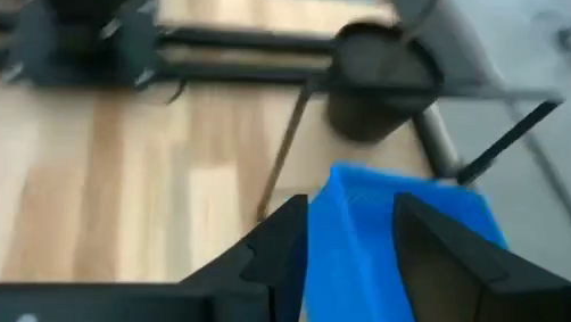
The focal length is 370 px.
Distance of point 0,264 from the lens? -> around 0.299 m
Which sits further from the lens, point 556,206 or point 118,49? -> point 556,206
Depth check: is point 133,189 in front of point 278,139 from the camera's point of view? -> yep
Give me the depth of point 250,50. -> around 0.475 m
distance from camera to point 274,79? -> around 0.458 m
